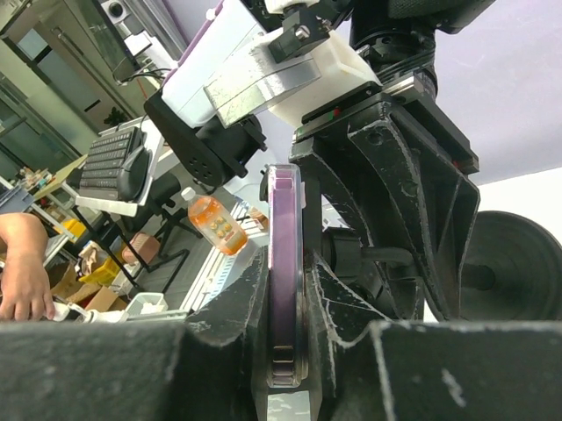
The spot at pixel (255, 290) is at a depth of 9.8 centimetres.
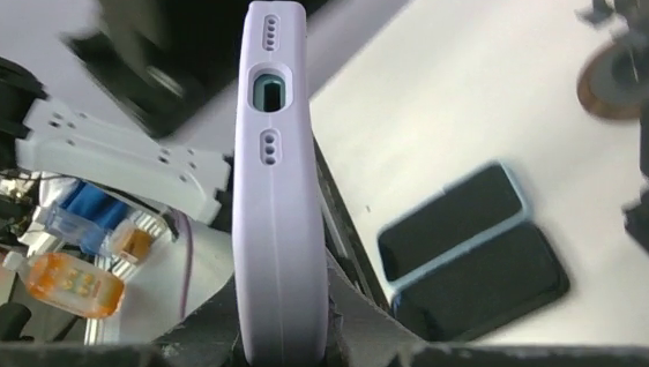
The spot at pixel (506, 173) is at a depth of 46.2 centimetres.
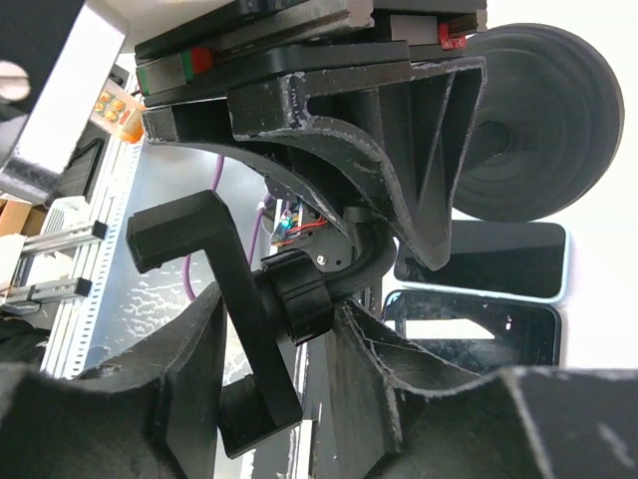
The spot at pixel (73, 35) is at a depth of 6.6 centimetres.
